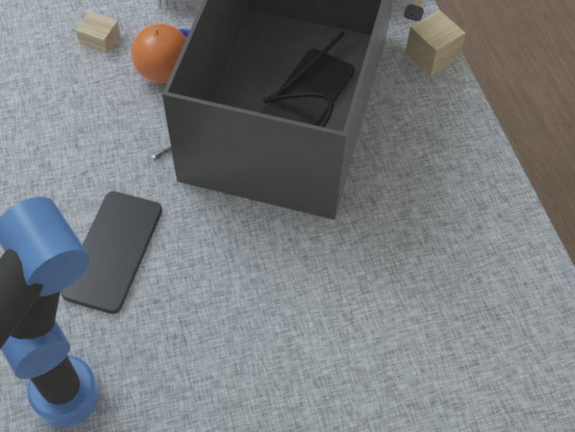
The key near [414, 11] lies at roughly 119 cm from the camera.
Looking through the camera, the block near [97, 32] is about 113 cm away.
The camera depth at the point at [229, 34] is 112 cm.
Taking depth into account, the block near [97, 32] and the key near [414, 11] are 44 cm apart.
The camera is separated from the point at [356, 160] by 107 cm.
The camera depth at the phone near [114, 251] is 99 cm.
The distance of the point at [356, 160] from the phone near [114, 251] is about 32 cm.
Seen from the camera, the point at [461, 125] lies at a depth of 110 cm.
